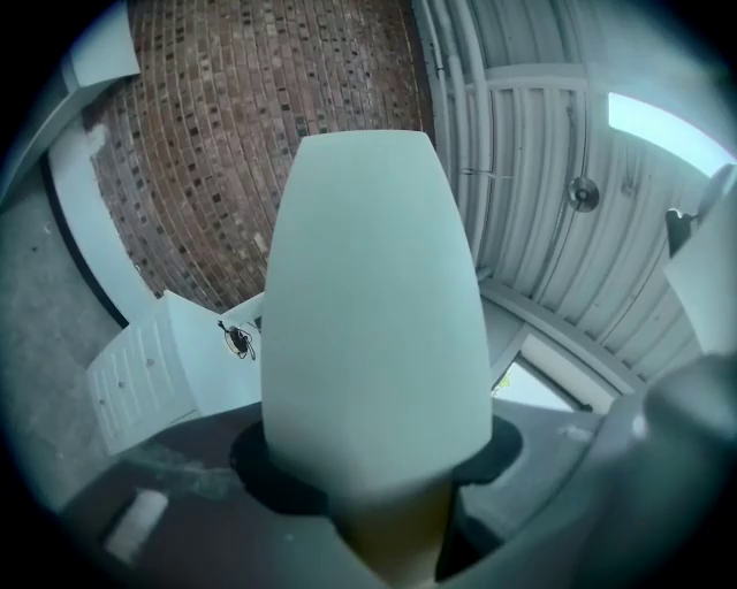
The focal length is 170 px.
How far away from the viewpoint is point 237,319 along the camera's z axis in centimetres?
73.9

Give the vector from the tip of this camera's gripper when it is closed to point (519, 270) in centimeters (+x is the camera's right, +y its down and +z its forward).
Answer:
(138.5, -29.9, 123.6)

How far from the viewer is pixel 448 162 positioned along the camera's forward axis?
42.69 inches

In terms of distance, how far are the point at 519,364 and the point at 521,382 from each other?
0.185 meters

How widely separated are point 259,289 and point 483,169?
1.668 m

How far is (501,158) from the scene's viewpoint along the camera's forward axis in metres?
1.001

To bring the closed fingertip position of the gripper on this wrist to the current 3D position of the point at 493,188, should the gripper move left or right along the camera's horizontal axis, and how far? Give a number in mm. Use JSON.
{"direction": "right", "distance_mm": 1063}

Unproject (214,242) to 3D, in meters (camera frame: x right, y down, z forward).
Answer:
(-0.837, -0.291, 0.711)

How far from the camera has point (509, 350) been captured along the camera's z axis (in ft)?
3.747

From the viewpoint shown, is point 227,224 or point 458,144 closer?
point 227,224

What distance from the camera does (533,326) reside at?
1241 mm

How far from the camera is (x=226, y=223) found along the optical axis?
0.708 meters

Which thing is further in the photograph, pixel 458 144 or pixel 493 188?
pixel 493 188

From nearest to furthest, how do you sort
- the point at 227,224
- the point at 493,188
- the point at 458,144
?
the point at 227,224, the point at 458,144, the point at 493,188

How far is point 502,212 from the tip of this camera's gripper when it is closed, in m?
1.834

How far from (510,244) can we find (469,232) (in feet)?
1.506

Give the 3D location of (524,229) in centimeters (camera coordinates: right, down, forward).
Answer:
(131.0, -58.3, 116.0)

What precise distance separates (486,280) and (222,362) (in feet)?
7.142

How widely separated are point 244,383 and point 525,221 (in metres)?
2.177

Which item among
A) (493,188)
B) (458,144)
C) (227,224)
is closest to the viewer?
(227,224)

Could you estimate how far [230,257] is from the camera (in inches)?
31.23

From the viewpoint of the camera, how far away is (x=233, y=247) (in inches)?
30.78

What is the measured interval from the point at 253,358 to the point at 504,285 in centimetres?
218.8

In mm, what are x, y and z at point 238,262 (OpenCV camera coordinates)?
(-755, -192, 832)

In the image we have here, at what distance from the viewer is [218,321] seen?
0.628 meters

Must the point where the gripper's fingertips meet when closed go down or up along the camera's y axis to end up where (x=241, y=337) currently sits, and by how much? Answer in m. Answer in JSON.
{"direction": "down", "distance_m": 0.149}
